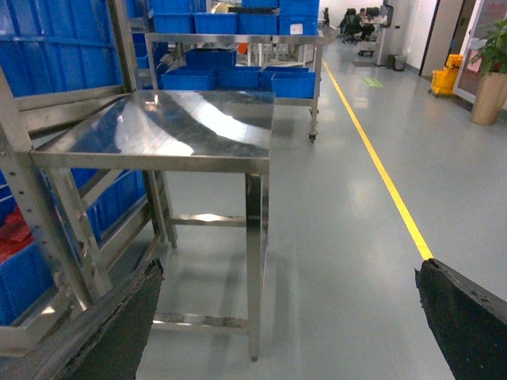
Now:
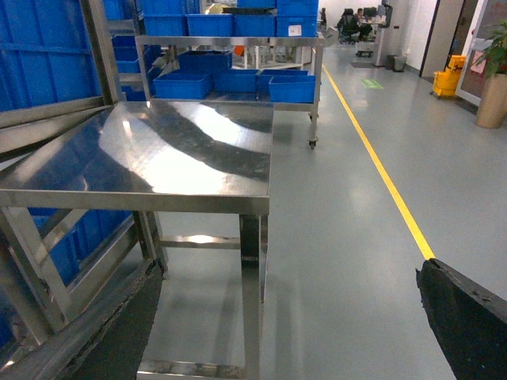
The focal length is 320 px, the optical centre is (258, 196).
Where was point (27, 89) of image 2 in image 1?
[63, 76]
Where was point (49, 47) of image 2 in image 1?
[81, 41]
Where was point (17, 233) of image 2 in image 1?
[62, 191]
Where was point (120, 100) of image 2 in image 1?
[138, 89]
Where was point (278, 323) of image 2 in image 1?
[277, 292]
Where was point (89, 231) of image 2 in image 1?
[109, 207]
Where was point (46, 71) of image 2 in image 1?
[78, 61]
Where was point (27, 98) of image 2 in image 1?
[63, 84]
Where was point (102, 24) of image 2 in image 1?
[124, 21]
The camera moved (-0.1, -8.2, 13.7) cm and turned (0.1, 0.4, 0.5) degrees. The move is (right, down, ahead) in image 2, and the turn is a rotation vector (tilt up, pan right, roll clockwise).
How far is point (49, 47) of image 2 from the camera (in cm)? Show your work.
In image 1: (81, 41)
Lens distortion: small
With the camera's turn undone = (81, 41) rotated by (-0.1, -0.4, -0.5) degrees = (77, 43)
Parallax in x = 77 - 49 = 28 px
Pixels from centre = 77 - 258 = -181 px
Depth = (focal length · move right - pixels from centre · move ahead) / parallax = (320 · (-0.1) - (-181) · 13.7) / 28 = (-32 - (-2479.7)) / 28 = 2447.7 / 28 = 87.4 cm
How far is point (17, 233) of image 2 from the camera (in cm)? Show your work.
In image 1: (62, 191)
Lens distortion: small
With the camera's turn undone = (62, 191) rotated by (-0.1, -0.4, -0.5) degrees = (59, 193)
Parallax in x = 59 - 17 = 42 px
Pixels from centre = 59 - 258 = -199 px
Depth = (focal length · move right - pixels from centre · move ahead) / parallax = (320 · (-0.1) - (-199) · 13.7) / 42 = (-32 - (-2726.3)) / 42 = 2694.3 / 42 = 64.2 cm
